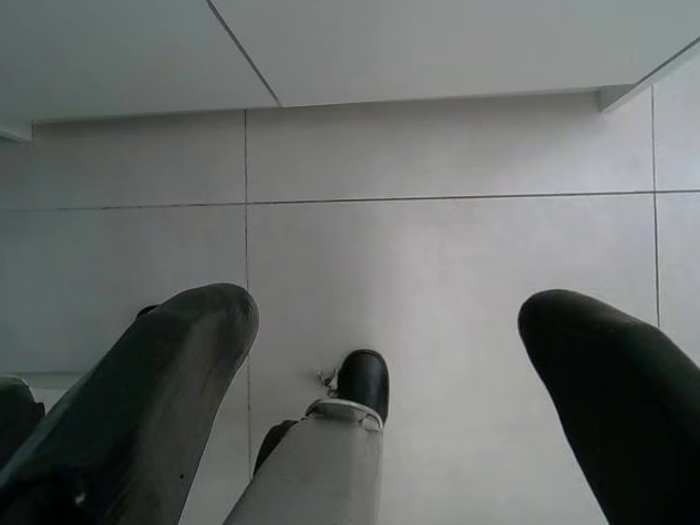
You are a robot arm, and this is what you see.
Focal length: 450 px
From the camera, how far is pixel (448, 379) (millimetres)? Answer in a sentence.
=> The distance from the camera to pixel (448, 379) comes out to 631 millimeters.
How far from pixel (383, 280) is pixel (515, 38) (millimetres)? Tell me briefly.
=> The straight-line distance between pixel (515, 38) and pixel (383, 280) is 340 millimeters.
Let me know whether pixel (515, 38) is farther from the camera than 200 millimeters.
=> Yes.
What distance is pixel (271, 204) from the camera at (millimetres)? Tell me briefly.
=> Pixel (271, 204) appears at a camera distance of 655 millimeters.
Which lies at the greater depth: pixel (237, 318) or pixel (489, 461)? Answer in a sentence.
=> Measured from the camera, the farther of pixel (237, 318) and pixel (489, 461) is pixel (489, 461).
Between pixel (237, 318) and pixel (489, 461), how far is it (millimetres)? Answer in a sentence.
=> The direct distance between pixel (489, 461) and pixel (237, 318) works out to 638 millimeters.
Need depth of pixel (383, 280) from the camera. Give it in millimetres. Answer in a sentence.
=> Seen from the camera, pixel (383, 280) lies at a depth of 637 millimeters.
